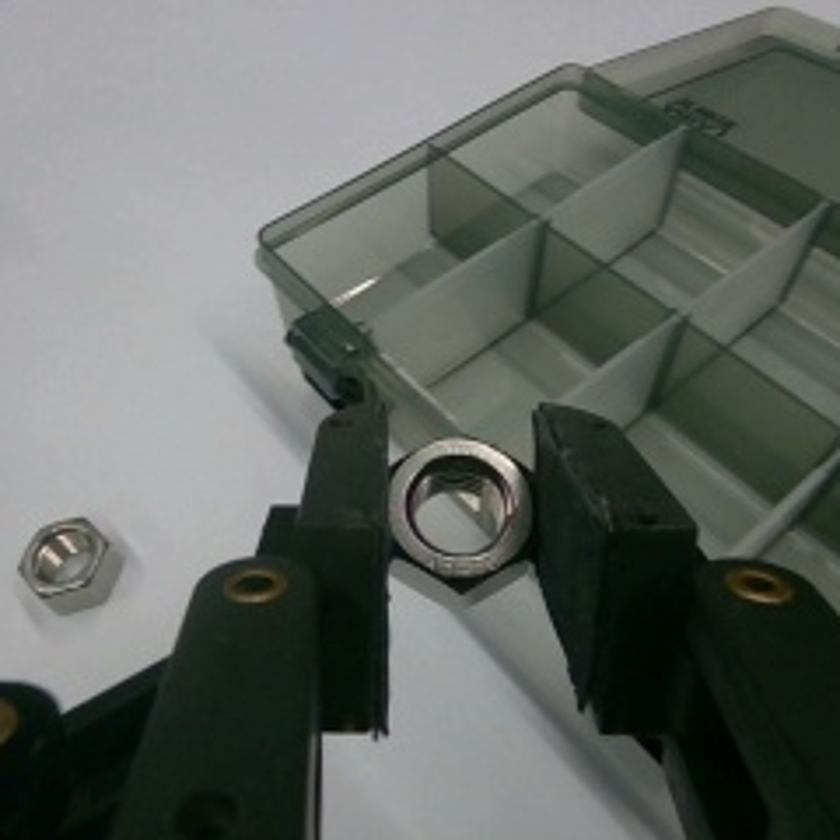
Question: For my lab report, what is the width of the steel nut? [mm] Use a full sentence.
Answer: A gripper closing on the steel nut needs an opening of about 24 mm.

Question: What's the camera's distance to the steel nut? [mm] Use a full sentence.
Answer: The camera is separated from the steel nut by 196 mm.

